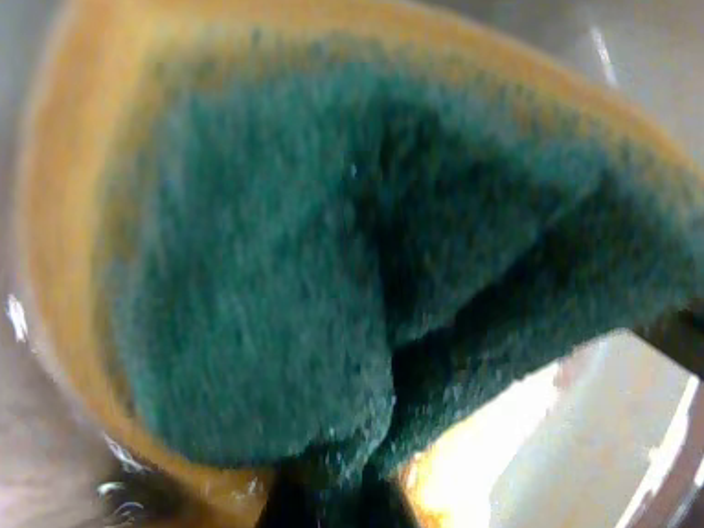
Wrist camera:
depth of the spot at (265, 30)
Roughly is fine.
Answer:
~0.08 m
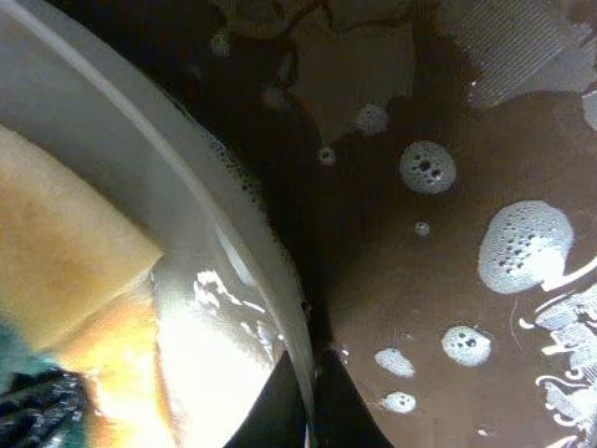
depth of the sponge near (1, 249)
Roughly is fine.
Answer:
~0.09 m
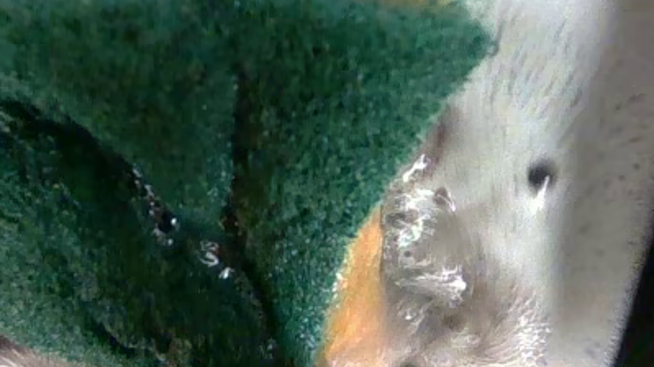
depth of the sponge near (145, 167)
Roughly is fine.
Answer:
~0.06 m
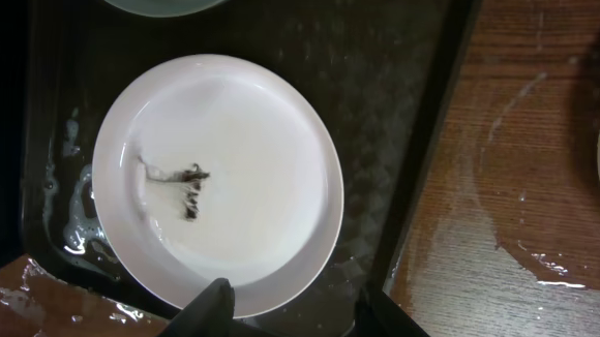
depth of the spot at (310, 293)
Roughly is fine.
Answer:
~0.25 m
